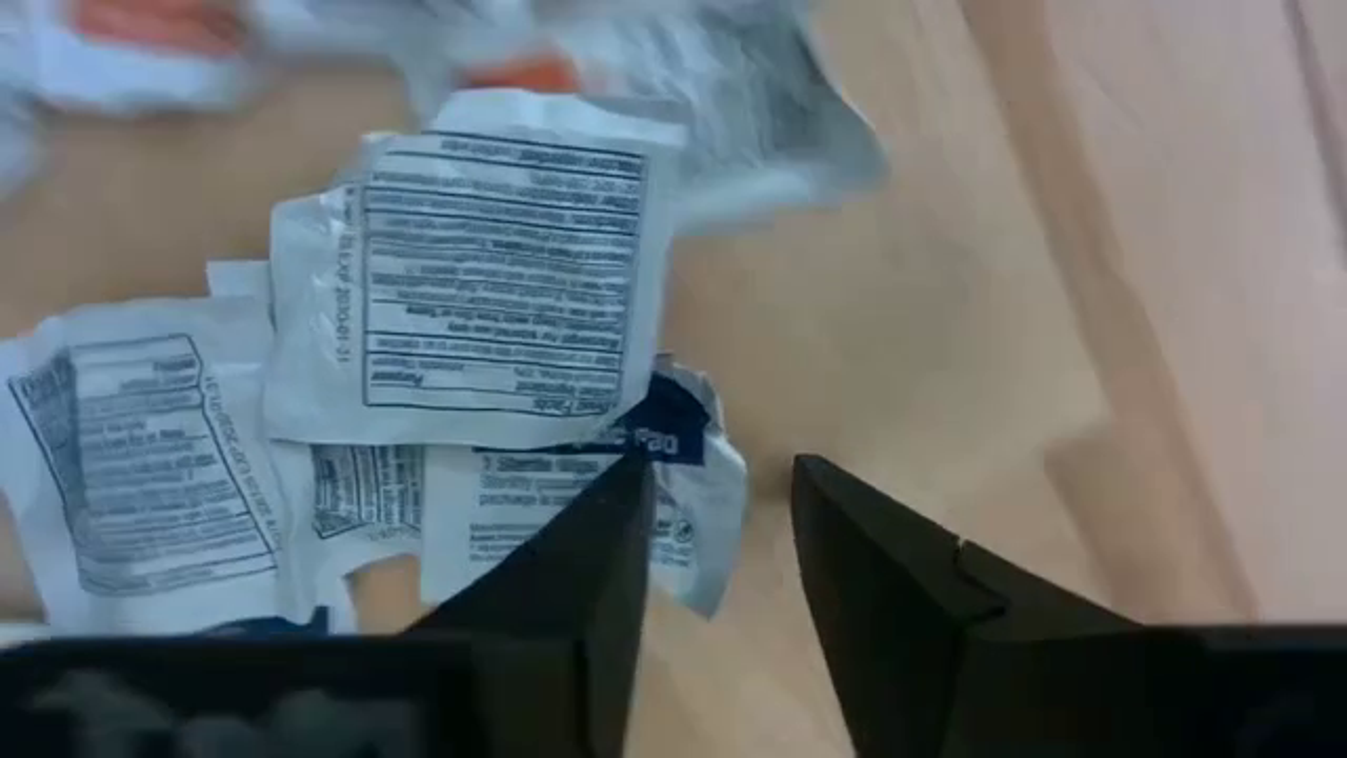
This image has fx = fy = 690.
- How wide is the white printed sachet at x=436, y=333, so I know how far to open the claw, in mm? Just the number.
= 56
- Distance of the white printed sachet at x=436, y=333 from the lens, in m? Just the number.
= 0.103
